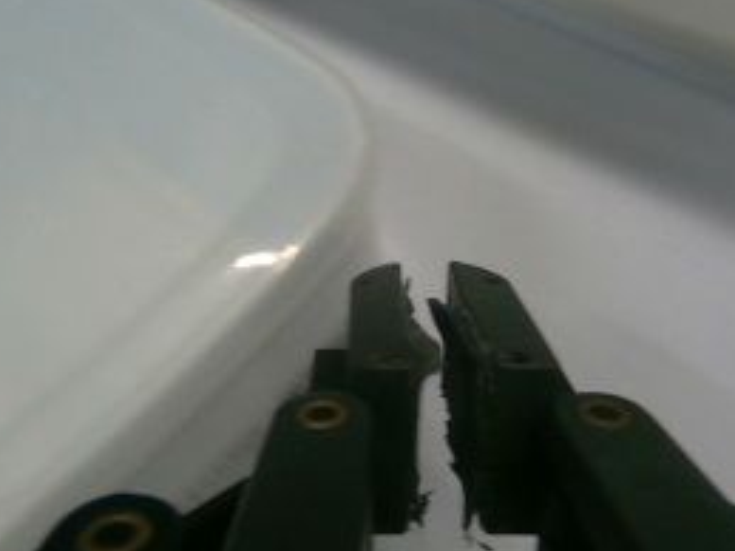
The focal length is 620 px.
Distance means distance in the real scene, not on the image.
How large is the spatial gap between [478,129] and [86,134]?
112 mm

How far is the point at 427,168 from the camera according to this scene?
0.184 meters

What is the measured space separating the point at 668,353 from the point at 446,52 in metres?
0.120

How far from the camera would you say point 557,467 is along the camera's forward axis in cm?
7.0

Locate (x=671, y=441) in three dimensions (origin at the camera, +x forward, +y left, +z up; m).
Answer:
(0.067, -0.033, -0.018)

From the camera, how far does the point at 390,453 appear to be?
76mm

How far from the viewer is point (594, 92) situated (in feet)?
0.624

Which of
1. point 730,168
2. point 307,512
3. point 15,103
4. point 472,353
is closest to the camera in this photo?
point 307,512

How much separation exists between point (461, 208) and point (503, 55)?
63 mm

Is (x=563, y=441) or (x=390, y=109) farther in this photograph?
(x=390, y=109)

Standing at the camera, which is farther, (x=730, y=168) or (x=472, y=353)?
(x=730, y=168)

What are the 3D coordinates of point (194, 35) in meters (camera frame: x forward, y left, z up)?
(0.133, 0.037, 0.052)

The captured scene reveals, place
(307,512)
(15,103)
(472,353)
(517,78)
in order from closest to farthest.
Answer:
1. (307,512)
2. (472,353)
3. (15,103)
4. (517,78)

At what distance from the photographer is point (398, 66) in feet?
0.681

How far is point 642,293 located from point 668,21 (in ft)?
0.279

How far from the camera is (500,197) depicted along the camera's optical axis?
0.575ft

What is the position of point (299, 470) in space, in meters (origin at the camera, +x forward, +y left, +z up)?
(0.063, 0.007, -0.020)

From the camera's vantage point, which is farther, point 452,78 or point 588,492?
point 452,78

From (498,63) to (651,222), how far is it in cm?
7.4

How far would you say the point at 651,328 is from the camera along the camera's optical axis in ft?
0.491

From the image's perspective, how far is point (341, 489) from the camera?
6.0cm

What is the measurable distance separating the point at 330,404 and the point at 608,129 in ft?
0.475

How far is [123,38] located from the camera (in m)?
0.135
